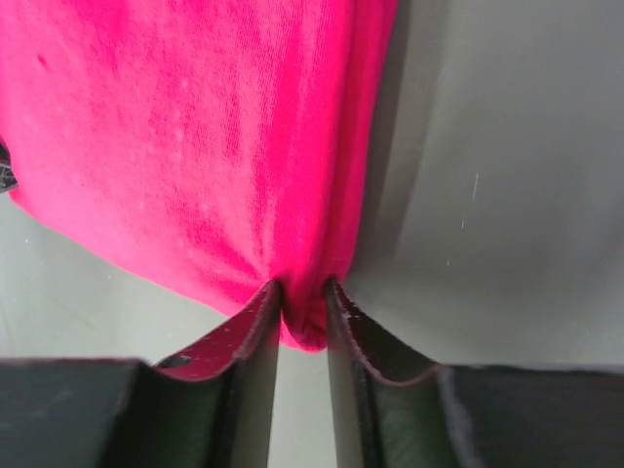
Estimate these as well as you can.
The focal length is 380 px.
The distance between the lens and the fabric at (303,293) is 13.8 centimeters.
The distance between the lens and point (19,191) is 23.2 centimeters.
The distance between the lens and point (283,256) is 13.7 centimeters.
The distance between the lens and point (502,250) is 11.8 centimeters.
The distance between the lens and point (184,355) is 7.9 centimeters.
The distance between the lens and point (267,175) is 13.2 centimeters.
